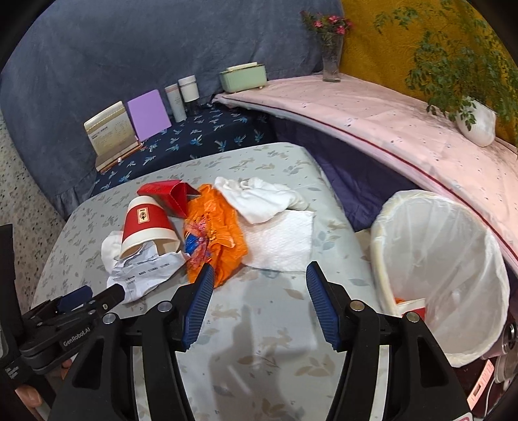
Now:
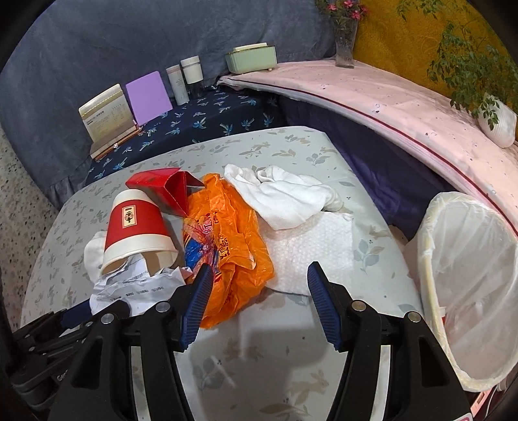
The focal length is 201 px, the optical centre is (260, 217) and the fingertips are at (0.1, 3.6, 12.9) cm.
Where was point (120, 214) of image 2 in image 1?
[135, 214]
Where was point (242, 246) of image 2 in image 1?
[226, 233]
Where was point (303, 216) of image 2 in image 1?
[271, 212]
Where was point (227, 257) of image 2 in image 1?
[215, 240]
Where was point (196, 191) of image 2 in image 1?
[193, 198]
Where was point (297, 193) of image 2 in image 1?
[268, 196]
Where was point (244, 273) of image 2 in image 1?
[227, 251]
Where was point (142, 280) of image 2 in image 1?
[153, 259]
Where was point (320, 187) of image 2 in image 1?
[287, 191]
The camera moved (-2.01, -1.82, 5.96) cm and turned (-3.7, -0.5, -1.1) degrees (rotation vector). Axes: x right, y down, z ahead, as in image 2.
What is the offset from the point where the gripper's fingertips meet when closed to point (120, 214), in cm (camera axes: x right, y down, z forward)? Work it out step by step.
Match in image 1: (135, 214)
Lens distortion: too large to triangulate
Depth by eye ≈ 15.6 cm
Right of the camera ≈ -13.2 cm
Down from the camera ≈ -0.3 cm
From the fingertips = (right, down, depth) - fingertips = (-13.2, -0.3, 15.6) - (0.1, 3.6, 12.9) = (-13.3, -3.9, 2.7) cm
If I closed now, would that point be between the fingertips? no
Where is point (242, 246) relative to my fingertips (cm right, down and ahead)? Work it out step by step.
Match in image 1: (226, 233)
Lens distortion: small
Corrected for the turn = (226, 233) rotated by (3.7, 0.5, 1.1) degrees = (228, 219)
Disparity in y = 219 - 246 = -27 px
Pixels from centre = 219 - 217 = 2 px
Depth = (focal length × move down - pixels from centre × move ahead) / disparity = (201 × (-1.82) - 2 × 5.96) / (-27) = (-365.82 - 11.92) / (-27) = -377.74 / (-27) = 14.0 cm
Right of the camera = (x - centre x) × depth / focal length = (242 - 260) × 14.0 / 201 = -1.3 cm
Down from the camera = (y - centre y) × depth / focal length = (246 - 217) × 14.0 / 201 = 2.0 cm
From the fingertips = (right, down, depth) - fingertips = (-1.3, 2.0, 14.0) - (0.1, 3.6, 12.9) = (-1.4, -1.6, 1.1) cm
If I closed now, would that point be between the fingertips? maybe
